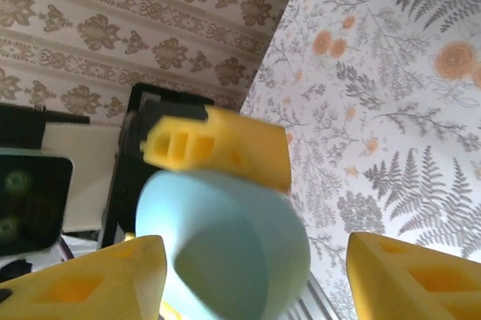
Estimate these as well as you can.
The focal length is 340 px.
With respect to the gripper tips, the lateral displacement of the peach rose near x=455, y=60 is 0.211 m right.
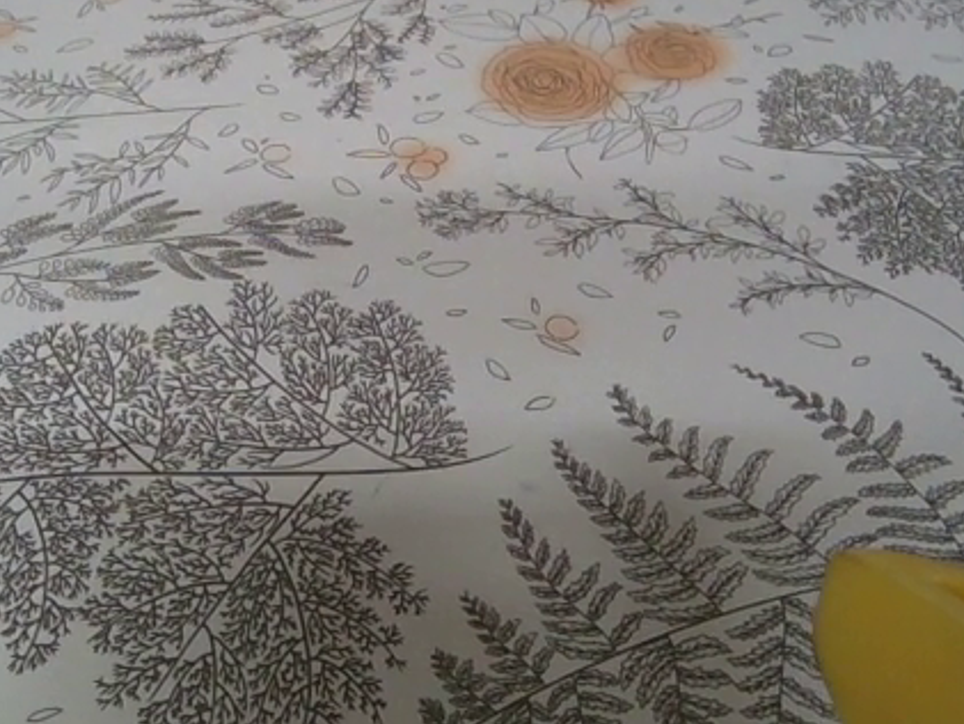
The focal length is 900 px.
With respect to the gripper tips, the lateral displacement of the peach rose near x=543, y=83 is 0.054 m right.
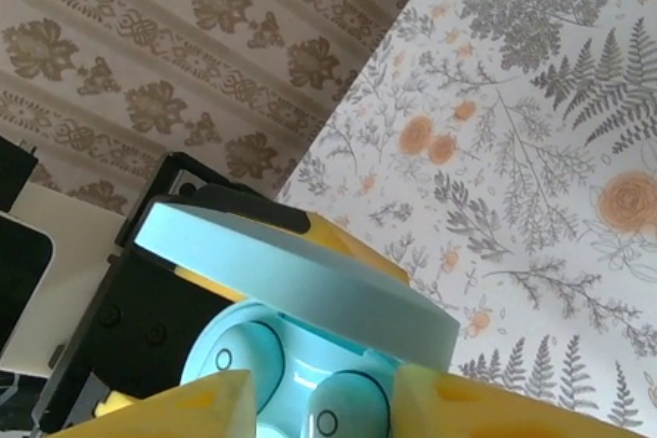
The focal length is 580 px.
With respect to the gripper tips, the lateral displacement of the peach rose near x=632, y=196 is 0.201 m right.
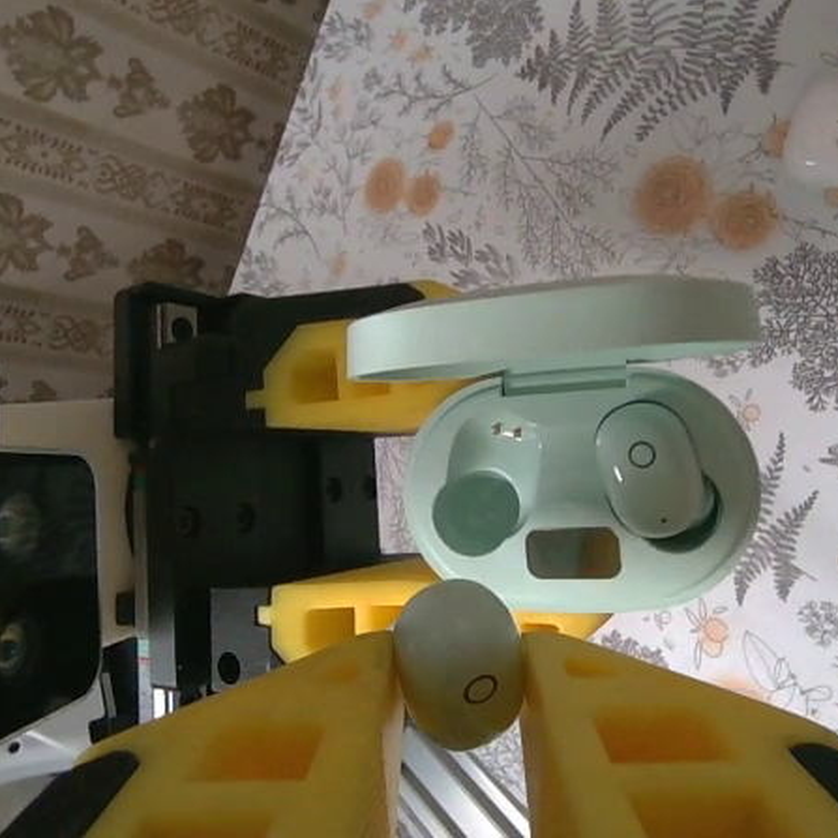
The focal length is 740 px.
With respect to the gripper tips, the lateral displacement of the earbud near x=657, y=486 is 0.031 m right.
